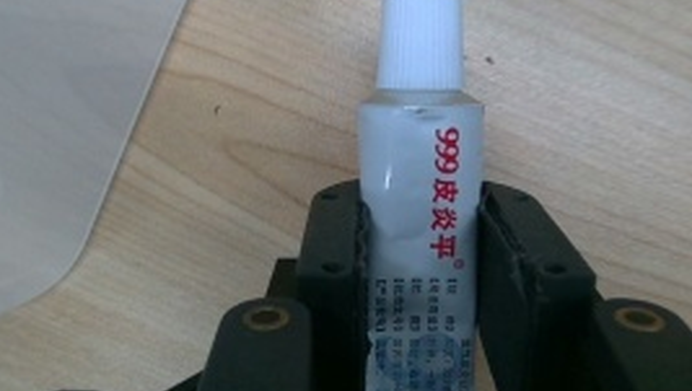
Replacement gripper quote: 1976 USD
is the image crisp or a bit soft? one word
Soft
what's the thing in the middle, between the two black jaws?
A white tube with red lettering
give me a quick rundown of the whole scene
A black gripper has its two jaws on either side of a white capped tube with red and dark printing. Below is a light wood-grain surface, and a pale, smooth panel with a rounded corner shows at the upper left.
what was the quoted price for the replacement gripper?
1976 USD
What distance is the small white ointment tube located at <421, 231> from the camera at? Tell me briefly.
Approximately 90 mm.
Depth of pixel <519, 89> from the viewer? Tell me briefly.
Estimated at 123 mm.
